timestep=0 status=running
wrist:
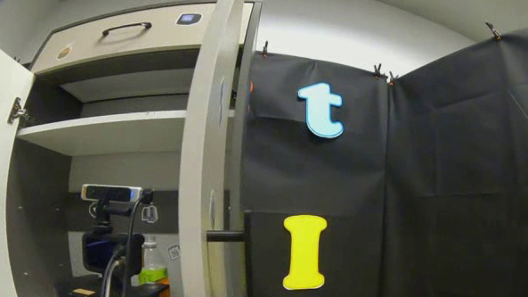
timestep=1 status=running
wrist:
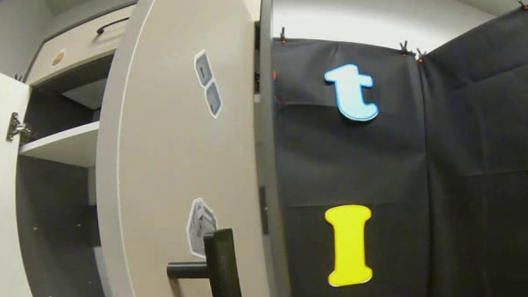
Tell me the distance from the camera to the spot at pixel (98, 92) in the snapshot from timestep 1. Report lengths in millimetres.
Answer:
611 millimetres
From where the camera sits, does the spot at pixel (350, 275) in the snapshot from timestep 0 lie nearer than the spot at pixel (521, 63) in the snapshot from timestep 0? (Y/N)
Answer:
N
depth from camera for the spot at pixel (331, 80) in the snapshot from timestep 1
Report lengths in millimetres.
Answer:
1142 millimetres
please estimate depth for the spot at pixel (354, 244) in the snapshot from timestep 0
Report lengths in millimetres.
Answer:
1084 millimetres
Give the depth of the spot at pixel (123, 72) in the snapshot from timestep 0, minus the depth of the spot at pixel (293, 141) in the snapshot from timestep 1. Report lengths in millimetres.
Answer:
-459 millimetres
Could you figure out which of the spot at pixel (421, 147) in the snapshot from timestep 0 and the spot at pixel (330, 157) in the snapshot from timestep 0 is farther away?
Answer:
The spot at pixel (330, 157) in the snapshot from timestep 0
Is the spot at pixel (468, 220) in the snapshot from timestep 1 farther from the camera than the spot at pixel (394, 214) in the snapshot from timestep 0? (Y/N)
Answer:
N
